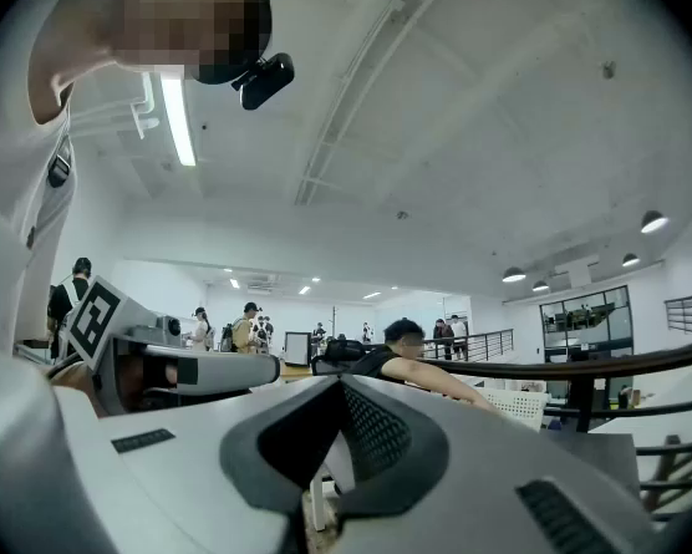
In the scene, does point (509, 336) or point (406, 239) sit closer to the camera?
point (406, 239)

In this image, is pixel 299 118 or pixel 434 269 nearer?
pixel 299 118

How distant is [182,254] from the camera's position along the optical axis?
2.227m

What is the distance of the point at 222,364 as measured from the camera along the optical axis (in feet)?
0.381

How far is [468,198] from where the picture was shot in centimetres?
284.1

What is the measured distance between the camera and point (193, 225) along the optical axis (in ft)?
7.801

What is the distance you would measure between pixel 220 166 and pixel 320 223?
1796mm

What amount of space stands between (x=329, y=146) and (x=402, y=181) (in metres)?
1.264

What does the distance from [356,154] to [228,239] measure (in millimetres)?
2241

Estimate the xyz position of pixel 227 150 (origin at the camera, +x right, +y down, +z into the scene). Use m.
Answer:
(-1.552, -1.693, 1.956)

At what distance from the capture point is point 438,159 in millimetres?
2278

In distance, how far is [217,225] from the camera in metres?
2.532

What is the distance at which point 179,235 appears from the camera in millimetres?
2258

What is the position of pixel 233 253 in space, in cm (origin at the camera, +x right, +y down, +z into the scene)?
(-169.8, -37.0, 256.2)

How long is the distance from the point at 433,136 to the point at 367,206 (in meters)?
1.568

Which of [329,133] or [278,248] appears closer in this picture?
[329,133]

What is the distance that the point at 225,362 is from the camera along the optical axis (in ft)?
0.387
